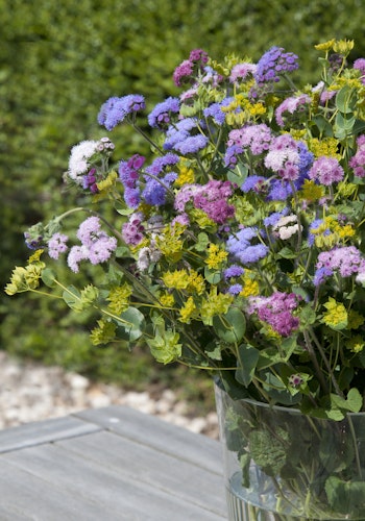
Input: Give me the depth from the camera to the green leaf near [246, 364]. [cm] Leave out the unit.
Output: 188.3
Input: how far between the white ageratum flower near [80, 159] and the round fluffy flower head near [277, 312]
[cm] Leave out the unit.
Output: 34.3
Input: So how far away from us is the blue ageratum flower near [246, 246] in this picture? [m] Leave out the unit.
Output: 1.878
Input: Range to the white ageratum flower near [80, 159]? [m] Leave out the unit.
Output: 1.949
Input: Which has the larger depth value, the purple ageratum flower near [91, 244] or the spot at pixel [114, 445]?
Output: spot at pixel [114, 445]
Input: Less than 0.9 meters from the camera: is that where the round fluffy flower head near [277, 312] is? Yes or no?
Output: no
